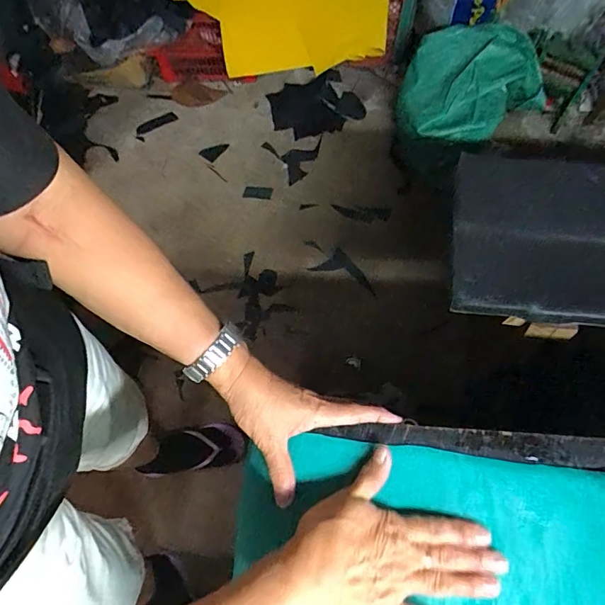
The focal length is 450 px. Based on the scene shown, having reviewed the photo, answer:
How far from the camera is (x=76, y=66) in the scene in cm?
141.1

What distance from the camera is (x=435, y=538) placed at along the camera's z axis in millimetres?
365

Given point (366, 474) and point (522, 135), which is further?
point (522, 135)

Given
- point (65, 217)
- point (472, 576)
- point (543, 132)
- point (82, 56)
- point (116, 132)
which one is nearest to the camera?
point (65, 217)

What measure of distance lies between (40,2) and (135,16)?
337mm

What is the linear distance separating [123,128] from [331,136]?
751mm

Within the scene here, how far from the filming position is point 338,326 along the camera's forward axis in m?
1.225

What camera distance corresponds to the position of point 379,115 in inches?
53.81

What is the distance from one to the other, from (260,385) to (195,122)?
4.316 ft

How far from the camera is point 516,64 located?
104.9 cm

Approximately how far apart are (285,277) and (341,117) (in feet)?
1.872

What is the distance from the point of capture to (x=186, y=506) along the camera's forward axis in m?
1.089

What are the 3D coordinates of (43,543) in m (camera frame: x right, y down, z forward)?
(-0.264, 0.246, 0.462)

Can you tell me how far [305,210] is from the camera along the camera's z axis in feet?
4.310

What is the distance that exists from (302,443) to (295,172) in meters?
1.069

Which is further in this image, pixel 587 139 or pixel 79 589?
pixel 587 139

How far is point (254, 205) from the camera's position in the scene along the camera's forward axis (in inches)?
53.12

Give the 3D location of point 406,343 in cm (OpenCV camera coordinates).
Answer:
(27.1, 10.8, 118.2)

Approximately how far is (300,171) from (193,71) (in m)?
0.561

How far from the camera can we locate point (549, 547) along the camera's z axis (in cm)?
36.8

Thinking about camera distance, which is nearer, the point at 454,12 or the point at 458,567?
the point at 458,567

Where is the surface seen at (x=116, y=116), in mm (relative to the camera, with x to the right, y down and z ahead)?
(-649, -649, 1583)

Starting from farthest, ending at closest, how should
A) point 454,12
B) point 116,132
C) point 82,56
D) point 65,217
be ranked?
point 116,132 > point 82,56 > point 454,12 > point 65,217
